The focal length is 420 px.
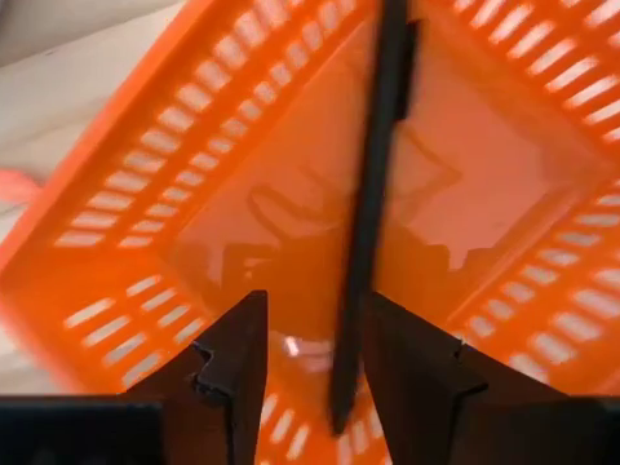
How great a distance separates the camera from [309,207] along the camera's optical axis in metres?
0.14

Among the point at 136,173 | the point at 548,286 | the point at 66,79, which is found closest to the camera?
the point at 136,173

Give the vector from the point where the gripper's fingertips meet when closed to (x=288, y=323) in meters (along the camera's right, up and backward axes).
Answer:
(-0.010, -0.012, -0.033)

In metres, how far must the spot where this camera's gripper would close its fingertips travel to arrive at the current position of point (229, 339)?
0.04

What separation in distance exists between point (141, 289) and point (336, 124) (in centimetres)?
8.2

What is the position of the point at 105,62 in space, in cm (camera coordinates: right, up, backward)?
(-7.5, 6.2, -14.7)

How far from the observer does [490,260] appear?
13.4cm

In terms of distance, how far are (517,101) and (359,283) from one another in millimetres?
73

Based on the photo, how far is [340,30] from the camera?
5.03 inches

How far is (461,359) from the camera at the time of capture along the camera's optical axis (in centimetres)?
7.2

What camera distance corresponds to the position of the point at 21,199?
0.15 metres

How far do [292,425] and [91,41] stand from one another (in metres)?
0.15

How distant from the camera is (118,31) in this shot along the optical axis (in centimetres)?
14.6

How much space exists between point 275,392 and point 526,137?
111 millimetres

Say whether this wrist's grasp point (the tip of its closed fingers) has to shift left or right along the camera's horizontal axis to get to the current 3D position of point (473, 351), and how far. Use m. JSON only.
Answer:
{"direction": "right", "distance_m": 0.026}

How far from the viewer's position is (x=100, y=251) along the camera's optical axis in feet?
0.38

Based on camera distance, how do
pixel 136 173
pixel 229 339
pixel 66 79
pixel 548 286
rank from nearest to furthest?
pixel 229 339, pixel 136 173, pixel 548 286, pixel 66 79

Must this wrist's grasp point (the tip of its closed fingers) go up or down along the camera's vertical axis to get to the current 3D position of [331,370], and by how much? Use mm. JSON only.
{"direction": "down", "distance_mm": 27}

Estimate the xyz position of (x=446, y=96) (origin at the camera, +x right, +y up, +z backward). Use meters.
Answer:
(0.042, 0.042, -0.134)

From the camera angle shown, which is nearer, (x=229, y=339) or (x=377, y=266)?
(x=229, y=339)

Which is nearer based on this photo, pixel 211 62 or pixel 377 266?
pixel 211 62

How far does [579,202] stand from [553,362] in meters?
0.05

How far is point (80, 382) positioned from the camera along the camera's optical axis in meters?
0.09

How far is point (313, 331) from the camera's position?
5.58 inches

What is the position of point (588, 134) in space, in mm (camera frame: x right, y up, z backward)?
(81, 28, -128)
